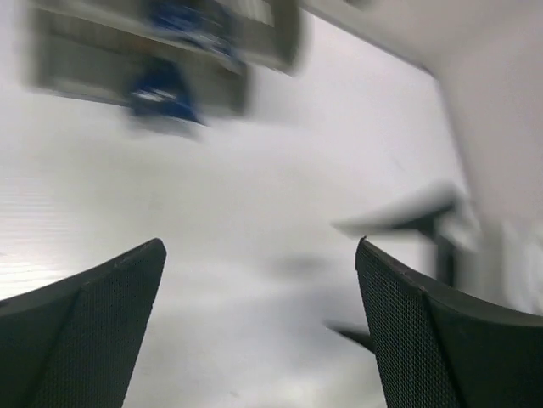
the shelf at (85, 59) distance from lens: 34.3 cm
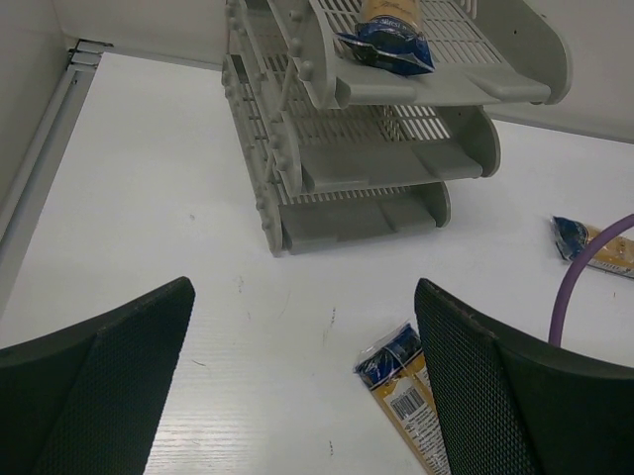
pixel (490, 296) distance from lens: 49.8 cm
